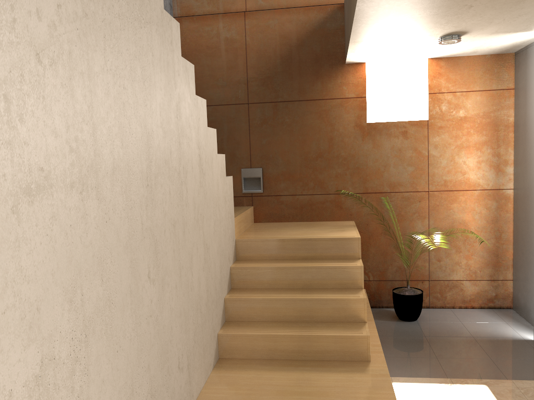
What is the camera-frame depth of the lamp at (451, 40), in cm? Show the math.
Edges: (438, 40), (461, 38)
Actual size across the line of sight: about 18.8 cm
Apparent size = sqrt((461 - 438)^2 + (40 - 38)^2) = 23 px
Focal length: about 460 px
Distance = focal length * actual size / apparent size = 460 * 18.8 / 23 = 376.0 cm
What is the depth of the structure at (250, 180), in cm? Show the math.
Edges: (252, 168), (252, 193)
Actual size across the line of sight: about 26.8 cm
Apparent size = 193 - 168 = 25 px
Distance = focal length * actual size / apparent size = 460 * 26.8 / 25 = 493.1 cm
